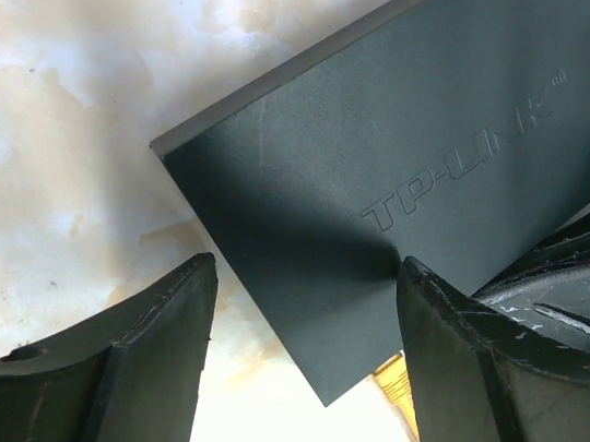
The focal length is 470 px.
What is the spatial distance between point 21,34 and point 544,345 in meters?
0.135

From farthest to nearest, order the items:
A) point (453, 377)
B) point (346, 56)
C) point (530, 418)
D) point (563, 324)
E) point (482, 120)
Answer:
point (563, 324)
point (482, 120)
point (346, 56)
point (453, 377)
point (530, 418)

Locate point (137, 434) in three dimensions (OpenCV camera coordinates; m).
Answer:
(-0.028, 0.038, 0.084)

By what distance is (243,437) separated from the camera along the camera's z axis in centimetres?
18.0

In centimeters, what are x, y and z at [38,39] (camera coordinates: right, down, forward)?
(-6.5, -4.6, 11.8)

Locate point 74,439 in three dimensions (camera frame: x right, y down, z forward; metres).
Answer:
(-0.029, 0.029, 0.062)

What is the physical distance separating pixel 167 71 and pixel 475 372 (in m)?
0.108

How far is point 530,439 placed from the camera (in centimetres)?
6.1

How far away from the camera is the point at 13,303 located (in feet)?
0.442

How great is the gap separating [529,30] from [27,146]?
0.493ft

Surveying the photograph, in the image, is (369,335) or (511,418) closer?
(511,418)

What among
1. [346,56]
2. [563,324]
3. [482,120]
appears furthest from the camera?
[563,324]

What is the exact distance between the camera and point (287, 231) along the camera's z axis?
135 mm

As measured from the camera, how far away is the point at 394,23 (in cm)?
12.8

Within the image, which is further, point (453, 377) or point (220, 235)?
point (220, 235)

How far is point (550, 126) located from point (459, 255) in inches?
2.11

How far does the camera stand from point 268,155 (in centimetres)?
12.7

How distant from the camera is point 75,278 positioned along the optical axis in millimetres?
139

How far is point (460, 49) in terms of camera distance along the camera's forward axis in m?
0.138

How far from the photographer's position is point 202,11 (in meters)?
0.130

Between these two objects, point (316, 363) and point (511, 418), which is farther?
point (316, 363)

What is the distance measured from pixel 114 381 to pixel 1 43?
92mm
